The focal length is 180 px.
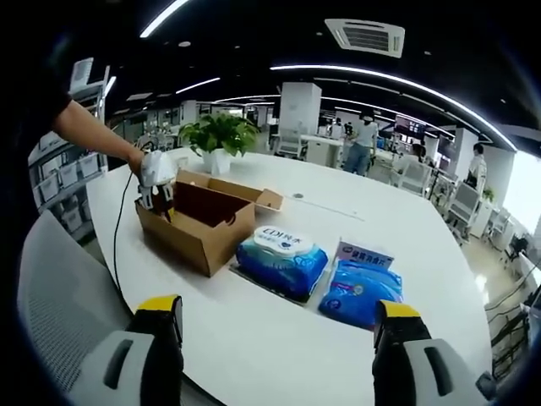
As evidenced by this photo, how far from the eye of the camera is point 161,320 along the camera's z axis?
0.066 meters

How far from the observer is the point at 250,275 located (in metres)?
0.310

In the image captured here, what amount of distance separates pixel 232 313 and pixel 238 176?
665 mm

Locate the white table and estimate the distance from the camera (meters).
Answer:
(279, 338), 0.210 meters

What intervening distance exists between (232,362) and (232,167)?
91.2cm

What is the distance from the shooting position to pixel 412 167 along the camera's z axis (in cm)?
210.8

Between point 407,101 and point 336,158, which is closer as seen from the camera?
point 336,158

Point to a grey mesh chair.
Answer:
[59, 313]

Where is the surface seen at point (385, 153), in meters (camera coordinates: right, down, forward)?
(2.144, -1.300, 2.970)

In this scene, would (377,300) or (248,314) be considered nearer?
(377,300)

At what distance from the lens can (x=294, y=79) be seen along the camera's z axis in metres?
4.414

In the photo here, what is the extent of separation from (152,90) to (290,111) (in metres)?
4.588

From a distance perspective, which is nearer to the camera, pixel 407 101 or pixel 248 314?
pixel 248 314

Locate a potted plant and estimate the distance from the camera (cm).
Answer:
(221,137), 71.0 cm

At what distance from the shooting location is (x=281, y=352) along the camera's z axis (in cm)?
19.2

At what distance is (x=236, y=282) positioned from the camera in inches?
11.68

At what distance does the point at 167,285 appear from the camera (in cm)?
26.2

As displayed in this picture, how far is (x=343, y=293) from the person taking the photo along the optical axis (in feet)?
0.777

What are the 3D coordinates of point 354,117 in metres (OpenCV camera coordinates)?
(2.629, -3.528, 5.129)

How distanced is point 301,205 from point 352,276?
0.356 metres
